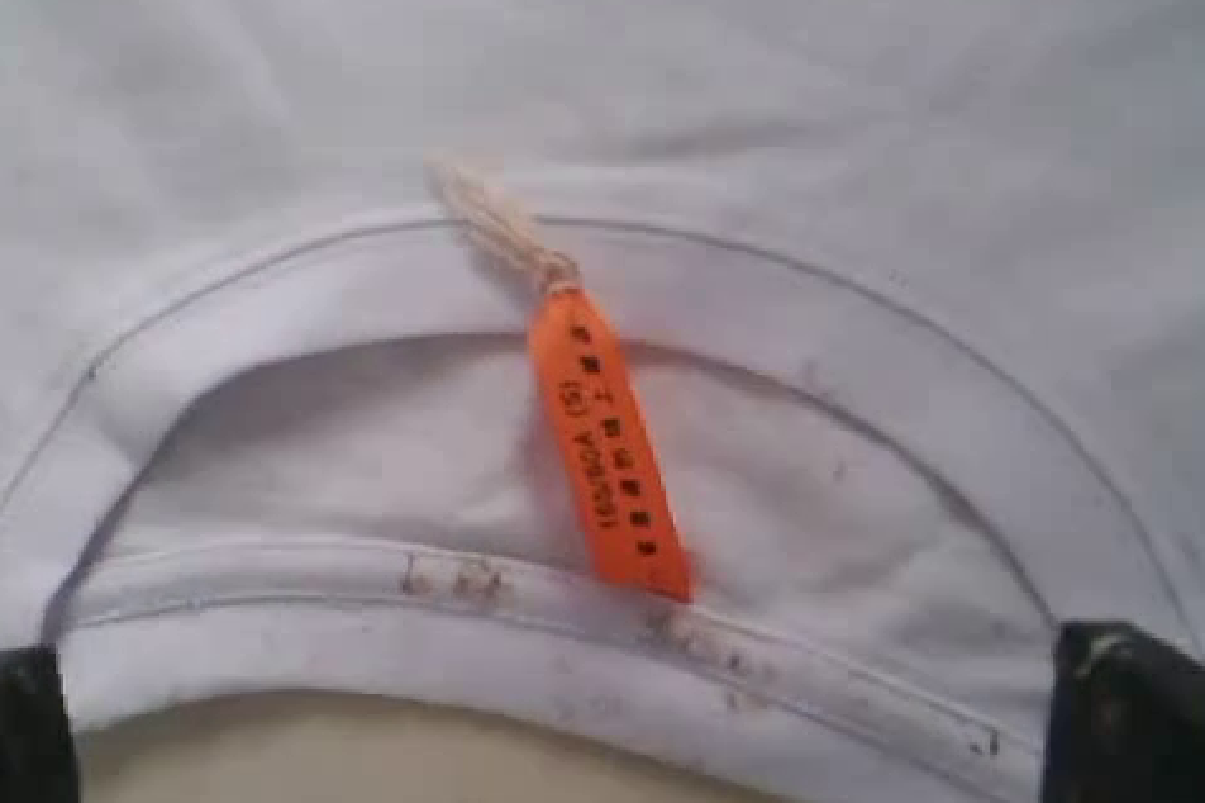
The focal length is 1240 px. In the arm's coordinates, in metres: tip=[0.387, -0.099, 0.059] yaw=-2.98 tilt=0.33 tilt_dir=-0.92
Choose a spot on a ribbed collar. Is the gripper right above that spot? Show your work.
Ribbed collar: pixel (494, 632)
Spot straight below the gripper: (627, 570)
Error right in the picture: about -0.022 m
Error up in the picture: about -0.013 m
Picture right, in the arm's axes = (cos(yaw), sin(yaw)) = (cos(-2.98), sin(-2.98)) = (-0.987, -0.161)
Picture up, in the arm's axes = (-sin(yaw), cos(yaw)) = (0.161, -0.987)
Move = error right * picture right + error up * picture up = -0.022 * (-0.987, -0.161) + (-0.013) * (0.161, -0.987) = (0.020, 0.016) m
Target = tip + move = (0.387, -0.099) + (0.020, 0.016) = (0.407, -0.083) m
Distance to move = sqrt(0.020^2 + 0.016^2) = 0.026 m
Lined up (within 0.02 m)? 0.026 >= 0.02, so no
